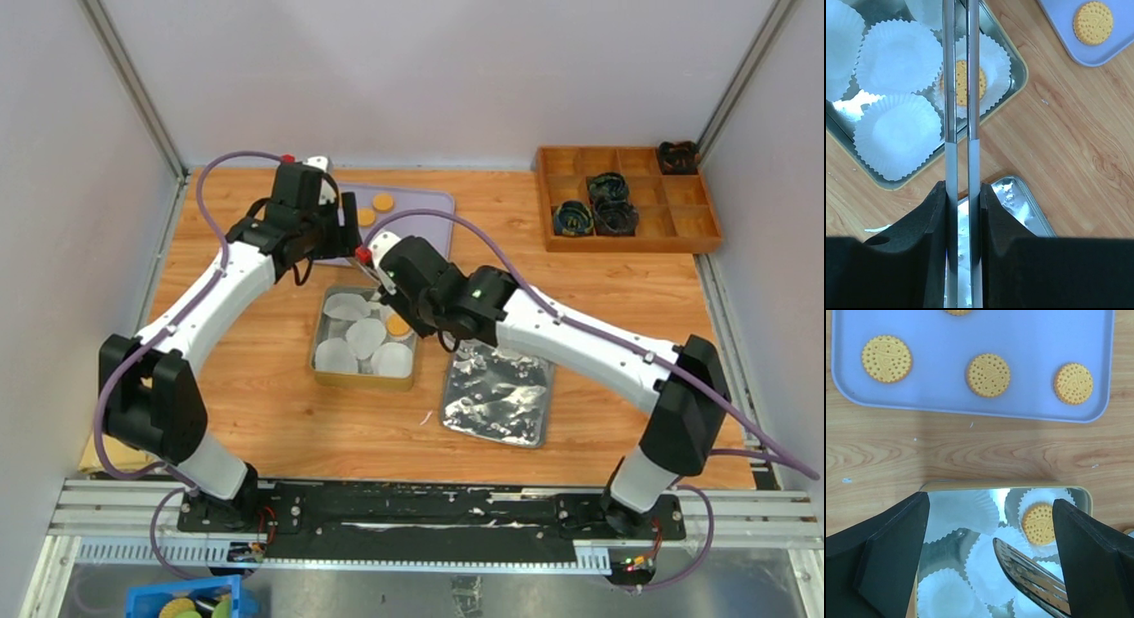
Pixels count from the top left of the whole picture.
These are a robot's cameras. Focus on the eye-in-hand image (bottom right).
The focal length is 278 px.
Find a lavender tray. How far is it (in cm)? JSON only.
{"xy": [1034, 335], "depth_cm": 32.1}
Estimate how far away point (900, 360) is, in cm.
28.3
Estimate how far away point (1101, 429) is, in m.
0.351
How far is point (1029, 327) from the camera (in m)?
0.319
